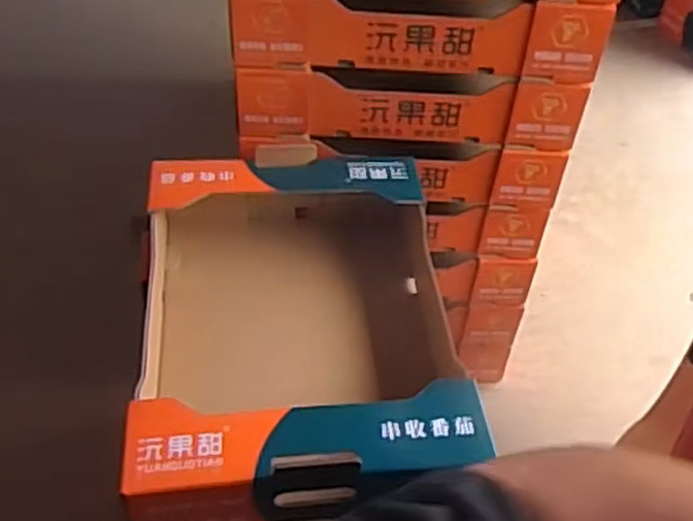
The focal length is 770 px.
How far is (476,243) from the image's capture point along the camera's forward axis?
1007mm

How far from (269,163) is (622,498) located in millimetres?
664

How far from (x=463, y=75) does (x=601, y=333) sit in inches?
27.84

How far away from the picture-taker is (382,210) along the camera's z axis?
0.91 meters

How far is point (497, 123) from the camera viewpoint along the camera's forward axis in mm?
875

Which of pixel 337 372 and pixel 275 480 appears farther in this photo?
pixel 337 372

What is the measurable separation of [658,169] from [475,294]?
801 mm

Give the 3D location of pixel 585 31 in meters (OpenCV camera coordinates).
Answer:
(0.246, -0.236, 0.783)

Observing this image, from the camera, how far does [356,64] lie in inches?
32.39

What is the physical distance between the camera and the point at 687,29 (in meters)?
1.94

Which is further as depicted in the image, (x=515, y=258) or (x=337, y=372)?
(x=515, y=258)

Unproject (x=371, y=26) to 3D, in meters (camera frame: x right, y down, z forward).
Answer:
(0.026, -0.241, 0.790)

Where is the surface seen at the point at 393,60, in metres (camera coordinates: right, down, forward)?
(0.050, -0.214, 0.819)

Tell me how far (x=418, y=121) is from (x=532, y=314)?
60.3cm

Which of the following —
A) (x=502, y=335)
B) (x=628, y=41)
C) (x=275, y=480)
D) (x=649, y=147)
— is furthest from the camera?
(x=628, y=41)

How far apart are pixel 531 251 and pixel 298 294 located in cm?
34.6

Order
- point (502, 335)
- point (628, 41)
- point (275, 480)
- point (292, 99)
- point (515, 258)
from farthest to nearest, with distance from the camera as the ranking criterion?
1. point (628, 41)
2. point (502, 335)
3. point (515, 258)
4. point (292, 99)
5. point (275, 480)

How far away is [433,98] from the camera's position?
86.0 centimetres

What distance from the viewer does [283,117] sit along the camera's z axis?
34.24 inches

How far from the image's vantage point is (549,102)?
0.85 metres

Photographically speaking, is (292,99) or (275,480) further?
(292,99)

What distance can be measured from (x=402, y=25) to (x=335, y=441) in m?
0.43

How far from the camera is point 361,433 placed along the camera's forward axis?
61.7 cm
